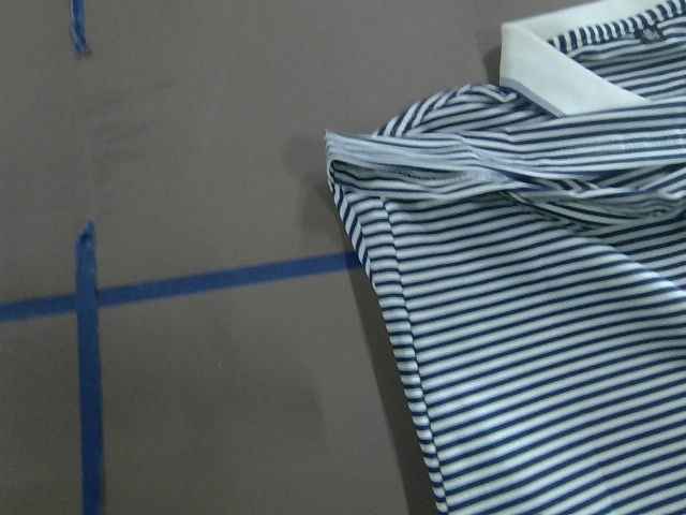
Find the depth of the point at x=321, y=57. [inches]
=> 11.4 in or so.
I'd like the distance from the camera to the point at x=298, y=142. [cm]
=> Roughly 27.6 cm from the viewpoint.
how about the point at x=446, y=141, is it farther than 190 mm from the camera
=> yes
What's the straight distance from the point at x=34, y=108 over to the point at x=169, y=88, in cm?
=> That's roughly 7.2 cm.
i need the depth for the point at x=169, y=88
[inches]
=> I'd say 10.9 in.
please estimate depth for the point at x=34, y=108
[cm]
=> Roughly 26.9 cm.
